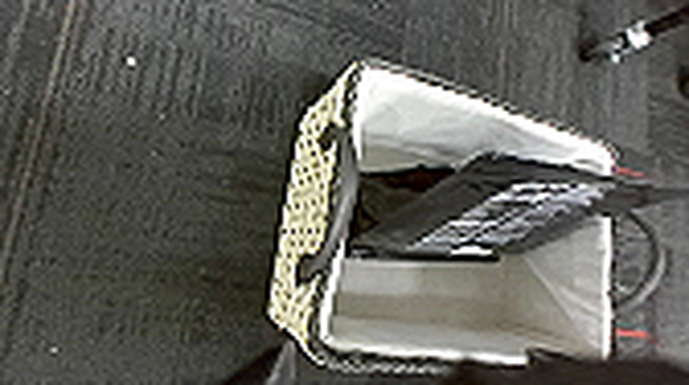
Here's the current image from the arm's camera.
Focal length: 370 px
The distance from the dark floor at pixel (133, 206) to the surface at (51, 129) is 115 mm.
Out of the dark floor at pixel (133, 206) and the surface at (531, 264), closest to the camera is the dark floor at pixel (133, 206).
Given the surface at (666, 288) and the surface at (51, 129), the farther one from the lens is the surface at (666, 288).
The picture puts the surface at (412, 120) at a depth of 442 mm.
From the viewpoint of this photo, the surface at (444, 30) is 614 mm away.
